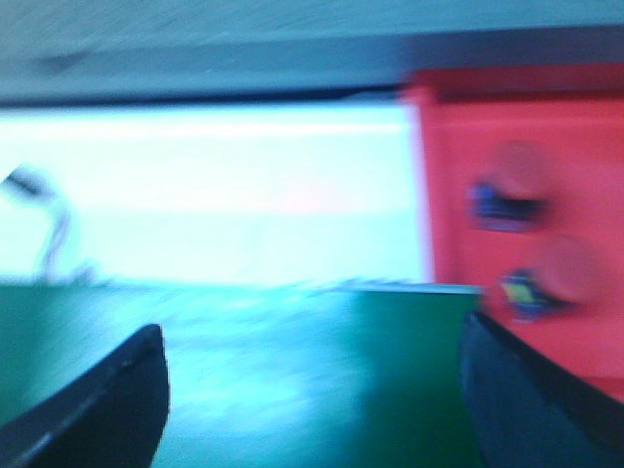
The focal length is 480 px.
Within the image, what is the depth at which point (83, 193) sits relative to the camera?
15.32 inches

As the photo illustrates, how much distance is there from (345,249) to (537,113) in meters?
0.176

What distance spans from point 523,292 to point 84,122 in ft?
1.183

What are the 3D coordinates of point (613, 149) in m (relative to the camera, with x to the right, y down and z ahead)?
(0.215, -0.060, 0.348)

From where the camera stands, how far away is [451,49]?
0.310m

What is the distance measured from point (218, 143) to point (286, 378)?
8.18 inches

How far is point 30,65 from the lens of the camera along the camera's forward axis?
0.351 metres

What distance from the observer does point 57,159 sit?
40.1 cm

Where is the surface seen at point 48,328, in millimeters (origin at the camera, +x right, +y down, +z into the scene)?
(-150, 54, 282)

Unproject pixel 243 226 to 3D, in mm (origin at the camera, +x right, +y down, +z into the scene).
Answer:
(-51, -6, 366)

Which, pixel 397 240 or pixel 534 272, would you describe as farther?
pixel 397 240

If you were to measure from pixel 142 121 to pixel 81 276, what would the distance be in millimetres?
134

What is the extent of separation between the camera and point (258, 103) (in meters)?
0.397

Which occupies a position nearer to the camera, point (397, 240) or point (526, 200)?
point (526, 200)

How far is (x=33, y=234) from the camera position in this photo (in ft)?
1.256

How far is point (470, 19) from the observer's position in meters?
0.294

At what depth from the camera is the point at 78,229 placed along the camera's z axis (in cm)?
38.1

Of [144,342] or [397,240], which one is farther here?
[397,240]

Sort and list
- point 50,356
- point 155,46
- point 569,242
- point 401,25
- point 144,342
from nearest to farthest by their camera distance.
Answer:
point 144,342 < point 569,242 < point 50,356 < point 401,25 < point 155,46

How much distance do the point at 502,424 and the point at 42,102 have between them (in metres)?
0.447

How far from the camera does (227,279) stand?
0.355m

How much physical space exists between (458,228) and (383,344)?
0.402 feet

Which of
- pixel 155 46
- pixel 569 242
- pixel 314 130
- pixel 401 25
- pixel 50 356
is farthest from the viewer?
pixel 314 130
